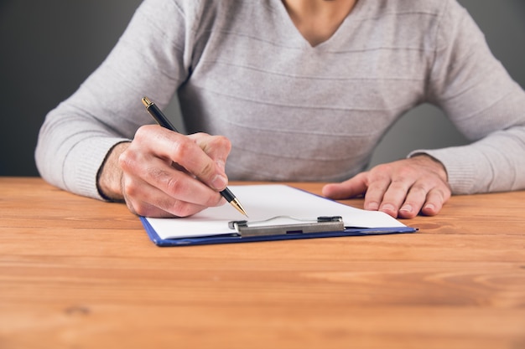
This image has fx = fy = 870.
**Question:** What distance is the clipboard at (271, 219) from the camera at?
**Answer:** 734 mm.

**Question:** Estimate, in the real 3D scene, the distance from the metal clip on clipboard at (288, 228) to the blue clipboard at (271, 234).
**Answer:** 16 mm.

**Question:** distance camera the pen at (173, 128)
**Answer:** 787 mm.

